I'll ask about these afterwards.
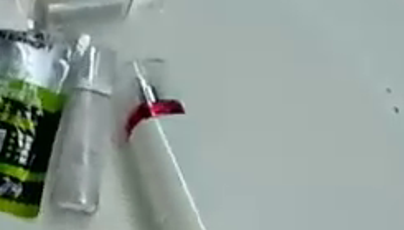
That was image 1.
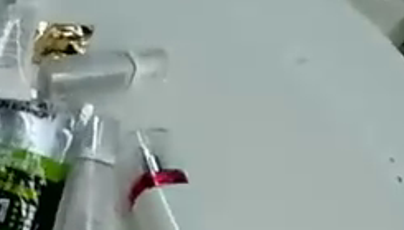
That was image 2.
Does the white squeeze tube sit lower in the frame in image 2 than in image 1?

yes

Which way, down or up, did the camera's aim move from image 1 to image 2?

up

